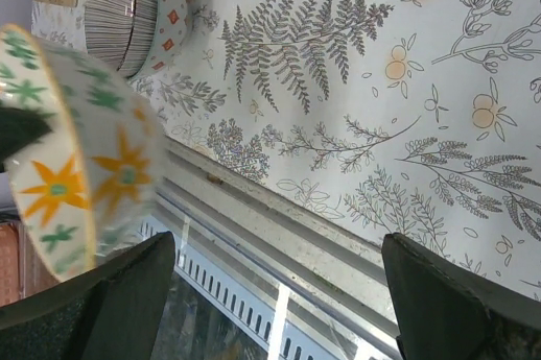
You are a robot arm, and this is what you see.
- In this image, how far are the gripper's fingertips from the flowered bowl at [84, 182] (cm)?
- My estimate: 7 cm.
